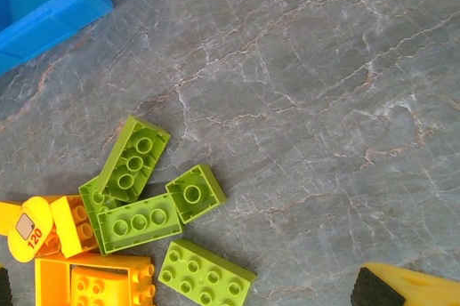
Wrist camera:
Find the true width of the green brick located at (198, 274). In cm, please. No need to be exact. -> 3 centimetres
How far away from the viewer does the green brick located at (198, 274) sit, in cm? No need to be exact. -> 25 centimetres
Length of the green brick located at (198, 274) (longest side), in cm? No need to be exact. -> 6 centimetres
